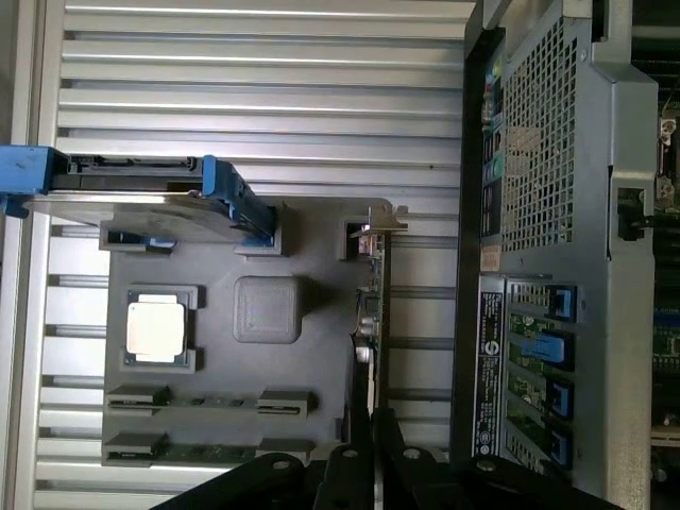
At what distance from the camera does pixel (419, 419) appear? 32.0 cm
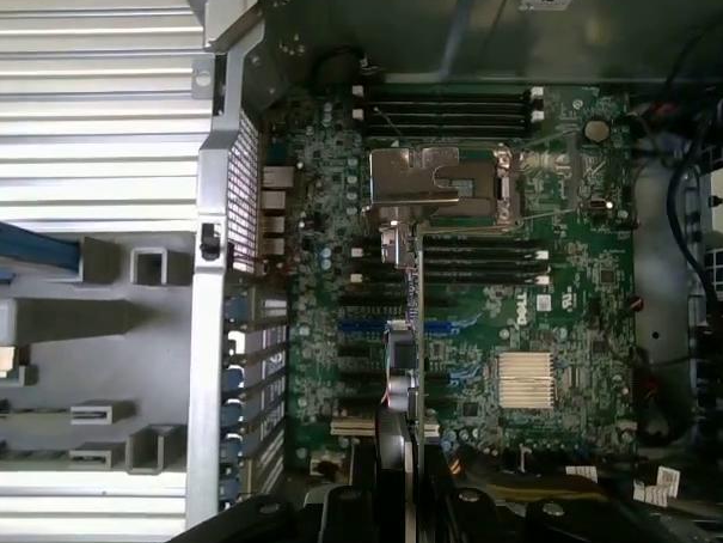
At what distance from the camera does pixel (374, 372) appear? 38.3 cm
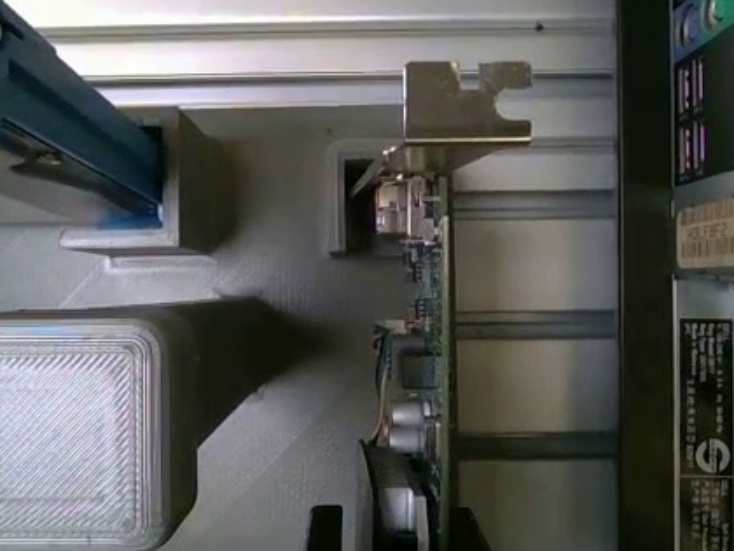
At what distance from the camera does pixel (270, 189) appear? 22.1 cm
